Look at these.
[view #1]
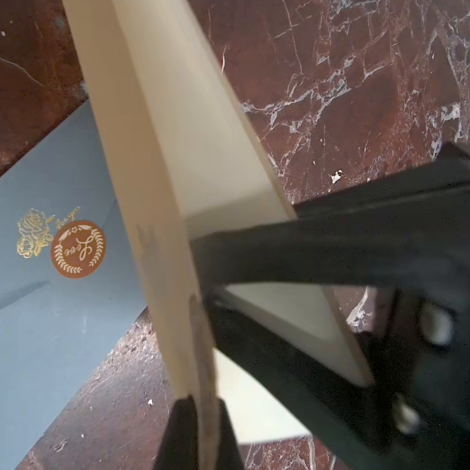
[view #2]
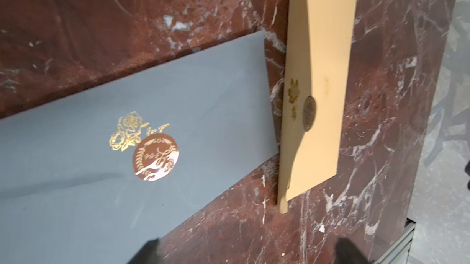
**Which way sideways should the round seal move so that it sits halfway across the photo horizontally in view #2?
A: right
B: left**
A: right

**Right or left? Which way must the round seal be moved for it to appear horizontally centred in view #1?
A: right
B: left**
A: right

